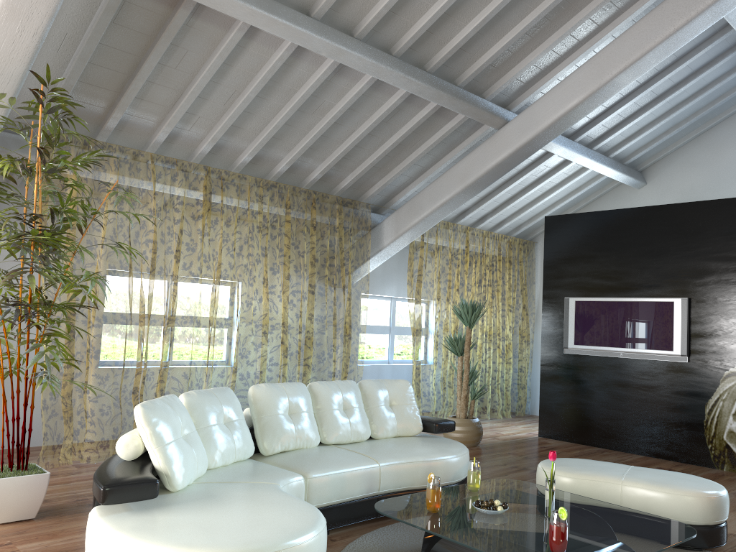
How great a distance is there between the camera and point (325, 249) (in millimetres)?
12134

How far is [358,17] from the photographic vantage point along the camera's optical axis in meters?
4.87

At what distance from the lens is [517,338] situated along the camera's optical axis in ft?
52.2

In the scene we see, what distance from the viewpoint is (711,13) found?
16.5ft

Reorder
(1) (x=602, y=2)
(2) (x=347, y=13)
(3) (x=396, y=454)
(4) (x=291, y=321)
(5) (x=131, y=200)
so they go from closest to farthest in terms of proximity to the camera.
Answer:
(3) (x=396, y=454), (2) (x=347, y=13), (1) (x=602, y=2), (5) (x=131, y=200), (4) (x=291, y=321)

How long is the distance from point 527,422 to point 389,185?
3.77 meters

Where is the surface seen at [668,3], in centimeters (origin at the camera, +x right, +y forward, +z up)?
(244, 517, 221)

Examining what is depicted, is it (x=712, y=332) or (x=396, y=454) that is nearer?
(x=396, y=454)

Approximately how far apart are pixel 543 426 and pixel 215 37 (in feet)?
17.9

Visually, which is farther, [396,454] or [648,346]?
[648,346]

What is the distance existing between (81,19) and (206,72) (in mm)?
939

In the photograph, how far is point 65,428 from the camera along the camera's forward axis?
1330 cm

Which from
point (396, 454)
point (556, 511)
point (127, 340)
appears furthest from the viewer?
point (127, 340)

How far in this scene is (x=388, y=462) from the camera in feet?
13.0

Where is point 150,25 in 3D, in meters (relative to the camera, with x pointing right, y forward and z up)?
(-1.51, 4.43, 1.74)

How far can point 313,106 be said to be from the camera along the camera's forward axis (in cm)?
565

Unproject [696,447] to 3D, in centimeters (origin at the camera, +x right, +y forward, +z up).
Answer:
(319, 621, -167)

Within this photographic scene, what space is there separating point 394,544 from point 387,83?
353 centimetres

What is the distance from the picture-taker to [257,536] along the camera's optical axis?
243 cm

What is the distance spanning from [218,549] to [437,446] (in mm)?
2350

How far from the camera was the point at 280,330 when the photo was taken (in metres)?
11.2

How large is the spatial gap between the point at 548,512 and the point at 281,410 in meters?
1.69

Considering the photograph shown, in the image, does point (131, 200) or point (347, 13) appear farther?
point (131, 200)
